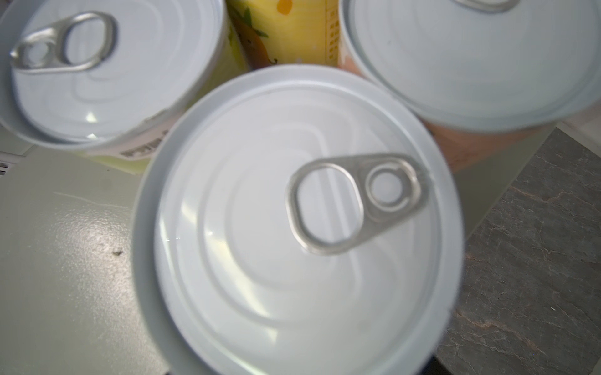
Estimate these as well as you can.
In the real scene, the surface at (178, 292) and the surface at (394, 288) are separated by 0.05 m, point to point.
The camera is separated from the surface at (180, 65) by 0.06 m.
The estimated depth of the surface at (178, 292) from the camera is 0.05 m.
Along the depth axis, the surface at (500, 218) lies beyond the surface at (175, 47) by 0.36 m.
From the lens, the surface at (400, 99) is about 0.06 m away.
The surface at (394, 288) has a depth from the camera of 0.05 m.
By my estimate, the surface at (261, 212) is 0.05 m from the camera.
